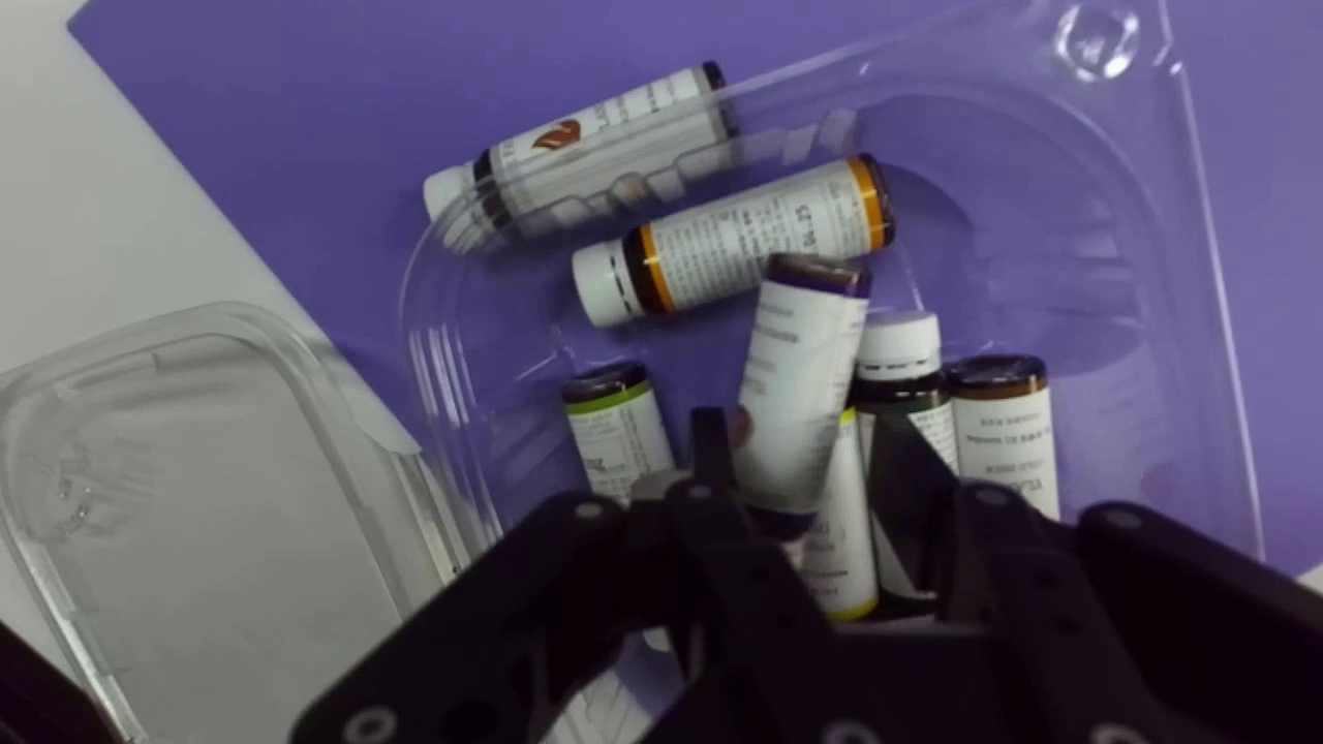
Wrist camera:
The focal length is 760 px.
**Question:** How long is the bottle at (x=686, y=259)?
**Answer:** Maybe 7.7 cm.

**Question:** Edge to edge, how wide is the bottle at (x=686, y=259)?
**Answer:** About 2.2 cm across.

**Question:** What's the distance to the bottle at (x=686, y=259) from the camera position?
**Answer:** The depth is 18.1 cm.

